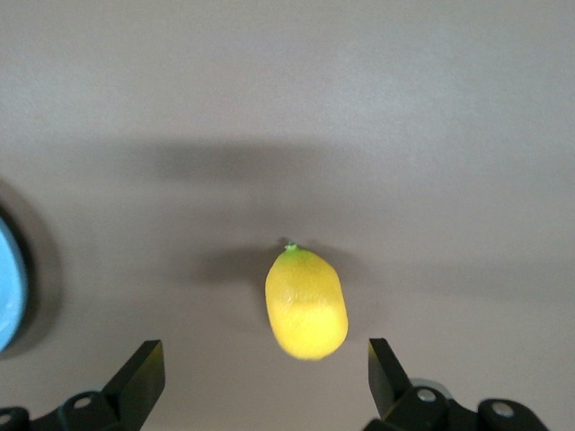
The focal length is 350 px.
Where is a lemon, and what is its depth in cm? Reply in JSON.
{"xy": [306, 303], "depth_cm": 24.2}
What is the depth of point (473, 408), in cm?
31.9
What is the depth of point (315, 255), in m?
0.276
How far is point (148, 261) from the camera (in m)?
0.309
